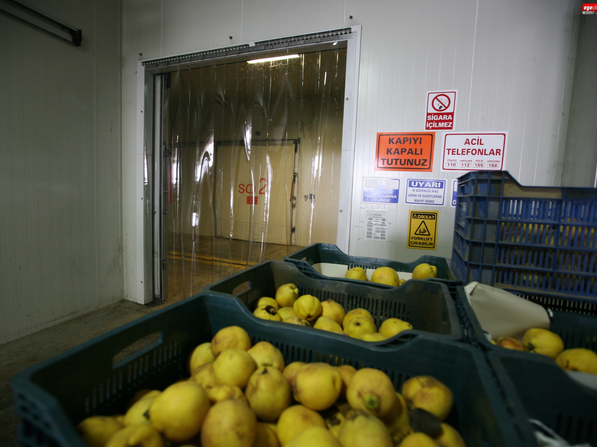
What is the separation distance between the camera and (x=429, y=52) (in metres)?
2.09

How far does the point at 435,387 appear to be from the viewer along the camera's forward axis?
2.22 ft

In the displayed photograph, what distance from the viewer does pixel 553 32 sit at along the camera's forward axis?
1.88 m

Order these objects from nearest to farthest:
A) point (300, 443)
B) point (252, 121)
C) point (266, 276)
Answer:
point (300, 443)
point (266, 276)
point (252, 121)

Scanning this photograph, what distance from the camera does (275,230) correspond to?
5.64m

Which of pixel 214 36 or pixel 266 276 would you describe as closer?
pixel 266 276

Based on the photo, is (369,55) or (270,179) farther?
(270,179)

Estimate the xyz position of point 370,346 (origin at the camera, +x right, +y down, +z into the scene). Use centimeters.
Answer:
(18, 31, 78)

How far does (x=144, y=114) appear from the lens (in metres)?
3.01

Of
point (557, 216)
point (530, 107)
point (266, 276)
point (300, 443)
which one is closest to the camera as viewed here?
point (300, 443)

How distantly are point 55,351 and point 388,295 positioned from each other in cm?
247

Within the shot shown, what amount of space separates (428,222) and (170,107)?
8.80 feet

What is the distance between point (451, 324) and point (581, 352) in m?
0.34

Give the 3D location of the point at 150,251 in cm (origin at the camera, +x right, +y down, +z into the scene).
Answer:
(-156, 30, 316)

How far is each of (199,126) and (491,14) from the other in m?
2.46

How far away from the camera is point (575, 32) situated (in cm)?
186

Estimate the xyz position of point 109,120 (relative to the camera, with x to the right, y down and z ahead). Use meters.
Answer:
(-1.86, -1.02, 2.95)

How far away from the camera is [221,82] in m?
2.90

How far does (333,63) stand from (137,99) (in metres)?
1.97

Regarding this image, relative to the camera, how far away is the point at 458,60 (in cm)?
204

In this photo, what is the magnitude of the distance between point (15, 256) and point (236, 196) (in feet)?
9.17

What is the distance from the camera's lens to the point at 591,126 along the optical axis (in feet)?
5.76

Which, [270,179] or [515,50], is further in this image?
[270,179]
